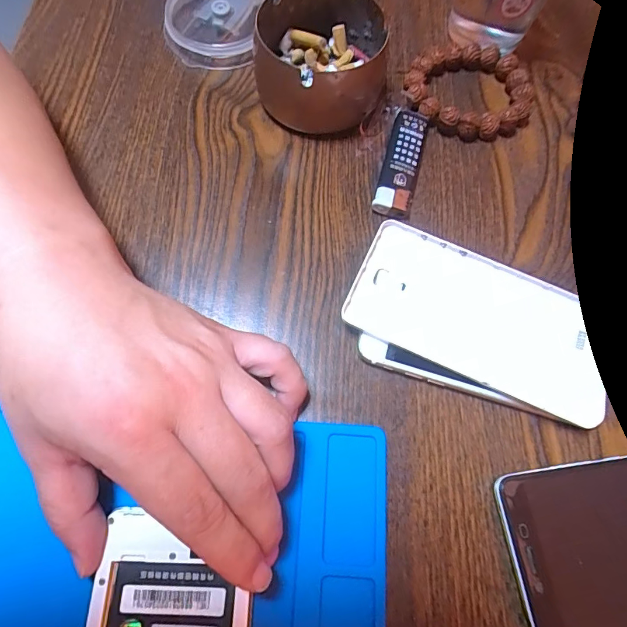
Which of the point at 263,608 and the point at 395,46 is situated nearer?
the point at 263,608

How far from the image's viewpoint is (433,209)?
0.909 feet

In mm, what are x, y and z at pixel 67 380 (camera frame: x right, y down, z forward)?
(-93, 25, 161)

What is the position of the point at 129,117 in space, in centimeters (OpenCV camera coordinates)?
(-12.6, -13.5, 29.3)

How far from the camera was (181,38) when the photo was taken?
314mm

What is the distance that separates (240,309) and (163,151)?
4.99 inches

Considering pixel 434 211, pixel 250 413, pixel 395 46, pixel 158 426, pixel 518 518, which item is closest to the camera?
pixel 158 426

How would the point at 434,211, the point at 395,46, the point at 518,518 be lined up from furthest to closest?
the point at 395,46 > the point at 434,211 > the point at 518,518

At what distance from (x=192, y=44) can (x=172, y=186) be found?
119 mm

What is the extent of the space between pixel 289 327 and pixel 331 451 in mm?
72

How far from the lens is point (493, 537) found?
21.0 centimetres

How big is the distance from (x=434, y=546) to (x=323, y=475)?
0.206 ft

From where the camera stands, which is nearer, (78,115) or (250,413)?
(250,413)

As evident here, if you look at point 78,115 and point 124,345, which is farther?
point 78,115

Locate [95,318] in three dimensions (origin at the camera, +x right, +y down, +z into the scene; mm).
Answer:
(-91, 2, 178)

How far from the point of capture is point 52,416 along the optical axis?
161 millimetres

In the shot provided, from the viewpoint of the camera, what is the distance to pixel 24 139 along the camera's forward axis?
0.715ft

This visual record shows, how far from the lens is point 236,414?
0.182 m

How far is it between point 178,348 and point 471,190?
216 millimetres

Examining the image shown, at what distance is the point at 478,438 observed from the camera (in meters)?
0.227

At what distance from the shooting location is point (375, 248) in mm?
253

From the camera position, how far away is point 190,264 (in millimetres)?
257

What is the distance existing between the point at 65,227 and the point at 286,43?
0.688ft
